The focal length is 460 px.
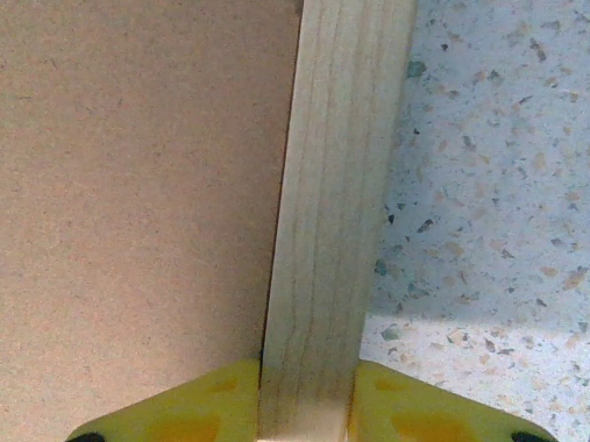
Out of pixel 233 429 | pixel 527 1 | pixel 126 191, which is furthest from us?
pixel 126 191

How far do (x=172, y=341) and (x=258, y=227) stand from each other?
39 mm

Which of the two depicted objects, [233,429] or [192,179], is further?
[192,179]

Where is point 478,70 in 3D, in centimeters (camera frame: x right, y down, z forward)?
(3.8, -3.2, 9.4)

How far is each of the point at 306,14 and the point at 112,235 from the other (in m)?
0.07

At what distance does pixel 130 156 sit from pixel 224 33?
1.44 inches

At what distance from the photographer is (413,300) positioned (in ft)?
0.35

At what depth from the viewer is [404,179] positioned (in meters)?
0.10

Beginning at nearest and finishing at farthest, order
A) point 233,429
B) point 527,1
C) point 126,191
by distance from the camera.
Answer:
1. point 233,429
2. point 527,1
3. point 126,191

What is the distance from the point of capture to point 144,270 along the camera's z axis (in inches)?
4.56

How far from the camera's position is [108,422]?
0.07m

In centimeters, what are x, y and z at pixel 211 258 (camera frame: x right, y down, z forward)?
(-2.1, 0.9, 11.3)

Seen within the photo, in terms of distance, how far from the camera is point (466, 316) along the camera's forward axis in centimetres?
10.7

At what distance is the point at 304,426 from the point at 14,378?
88 millimetres

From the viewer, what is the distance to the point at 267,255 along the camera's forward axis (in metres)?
0.11

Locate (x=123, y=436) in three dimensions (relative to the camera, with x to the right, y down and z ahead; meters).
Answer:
(-0.024, 0.030, 0.064)

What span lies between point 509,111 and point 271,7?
56mm

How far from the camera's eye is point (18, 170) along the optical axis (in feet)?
0.37

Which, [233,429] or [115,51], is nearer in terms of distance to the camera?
[233,429]

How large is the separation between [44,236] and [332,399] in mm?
83

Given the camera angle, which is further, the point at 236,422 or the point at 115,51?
the point at 115,51

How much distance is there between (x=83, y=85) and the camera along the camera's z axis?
0.11 m

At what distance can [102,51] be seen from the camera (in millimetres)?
105
